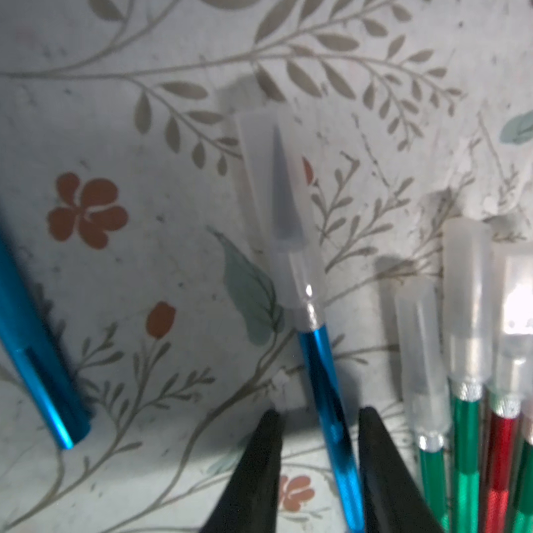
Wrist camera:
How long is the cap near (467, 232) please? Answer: About 1.9 in.
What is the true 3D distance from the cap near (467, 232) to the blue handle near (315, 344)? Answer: About 1.8 in.
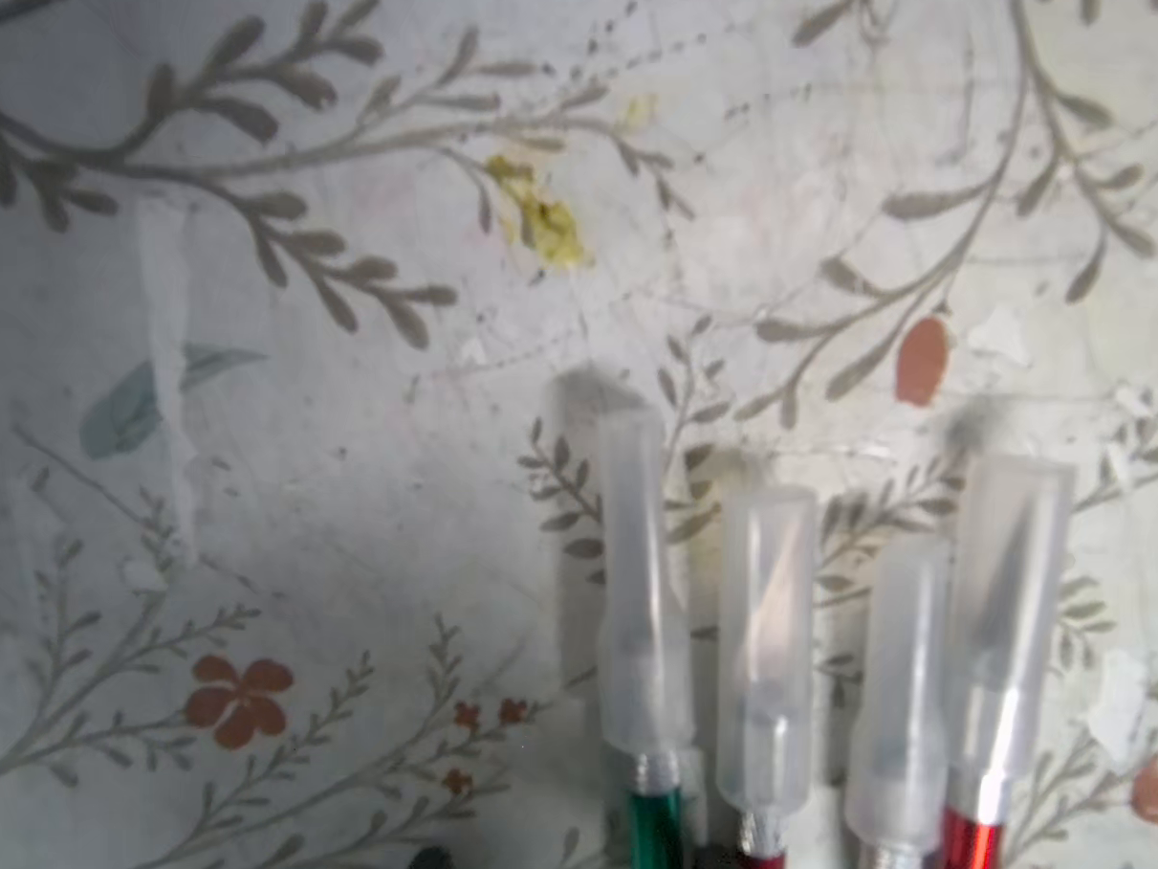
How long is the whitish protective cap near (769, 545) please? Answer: About 1.7 in.
